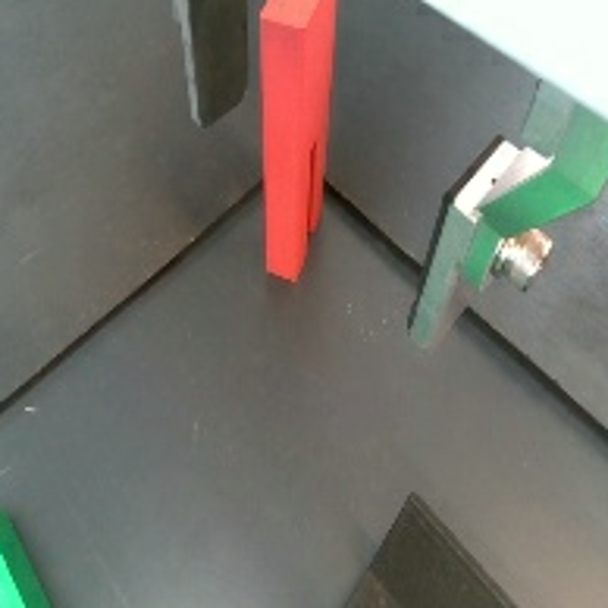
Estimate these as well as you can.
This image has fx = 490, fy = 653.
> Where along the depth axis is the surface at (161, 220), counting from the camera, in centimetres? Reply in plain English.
Somewhere near 35 cm.
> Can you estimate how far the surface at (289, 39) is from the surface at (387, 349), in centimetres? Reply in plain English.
approx 17 cm
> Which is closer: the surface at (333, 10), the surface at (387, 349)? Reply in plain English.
Pretty sure it's the surface at (333, 10).
